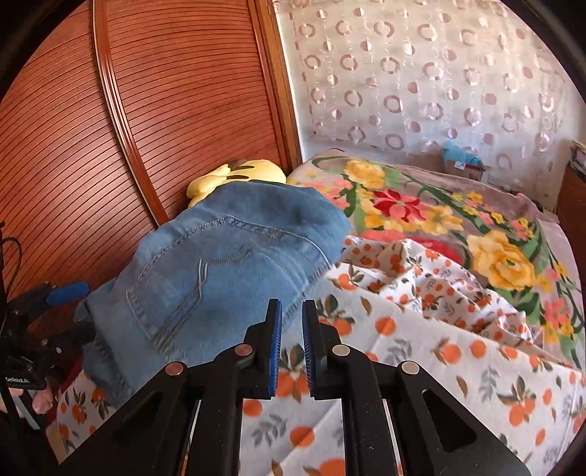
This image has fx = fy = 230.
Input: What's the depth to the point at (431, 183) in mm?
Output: 793 millimeters.
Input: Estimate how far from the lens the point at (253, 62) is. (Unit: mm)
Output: 711 millimeters.
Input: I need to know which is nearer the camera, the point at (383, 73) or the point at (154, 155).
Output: The point at (154, 155).
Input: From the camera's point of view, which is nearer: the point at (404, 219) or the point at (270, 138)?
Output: The point at (404, 219).
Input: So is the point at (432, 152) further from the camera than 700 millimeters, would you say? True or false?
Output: True.
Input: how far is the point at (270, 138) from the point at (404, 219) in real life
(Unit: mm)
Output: 692 millimeters.
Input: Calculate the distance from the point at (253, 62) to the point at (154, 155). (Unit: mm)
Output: 591 millimeters.
